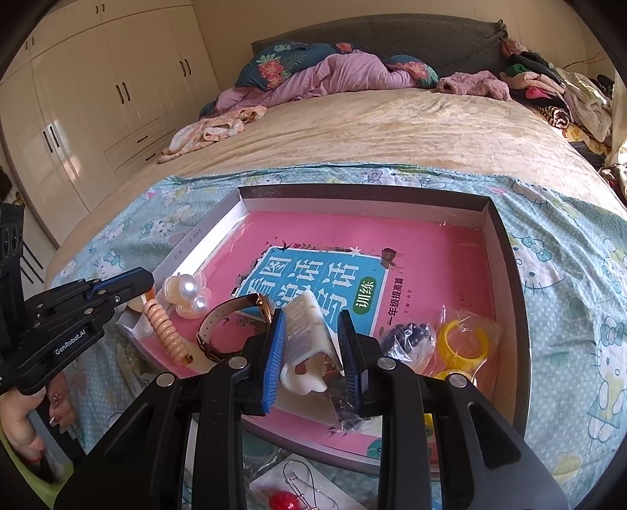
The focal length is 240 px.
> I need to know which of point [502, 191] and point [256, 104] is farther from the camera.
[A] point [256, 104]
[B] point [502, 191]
[A]
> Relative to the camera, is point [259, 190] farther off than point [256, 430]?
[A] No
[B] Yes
[B]
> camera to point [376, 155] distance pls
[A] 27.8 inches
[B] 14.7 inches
[B]
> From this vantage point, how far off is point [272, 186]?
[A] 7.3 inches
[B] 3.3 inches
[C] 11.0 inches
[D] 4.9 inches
[C]
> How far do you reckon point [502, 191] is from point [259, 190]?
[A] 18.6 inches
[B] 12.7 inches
[B]
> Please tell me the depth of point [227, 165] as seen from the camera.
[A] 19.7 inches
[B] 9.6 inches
[A]
